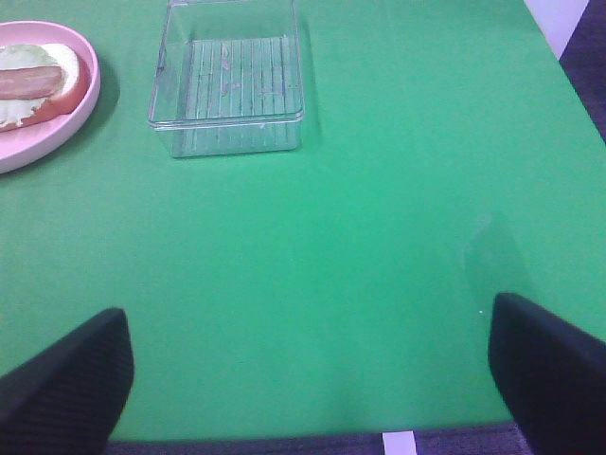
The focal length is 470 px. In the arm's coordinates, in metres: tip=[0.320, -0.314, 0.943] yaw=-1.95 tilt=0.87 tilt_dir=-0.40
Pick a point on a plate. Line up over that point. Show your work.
Plate: pixel (26, 144)
Spot straight below the gripper: (287, 421)
Error right in the image ≈ -0.241 m
Error up in the image ≈ 0.237 m
Image right, in the arm's axes = (cos(yaw), sin(yaw)) = (cos(-1.95), sin(-1.95)) = (-0.370, -0.929)
Image up, in the arm's axes = (-sin(yaw), cos(yaw)) = (0.929, -0.370)
Move = error right · image right + error up · image up = -0.241 · (-0.370, -0.929) + 0.237 · (0.929, -0.370) = (0.309, 0.136) m
Goal = tip + move = (0.320, -0.314) + (0.309, 0.136) = (0.629, -0.178) m
Distance to move = √(0.309² + 0.136²) = 0.338 m
Lined up before moving (within 0.02 m)? 0.338 ≥ 0.02, so no
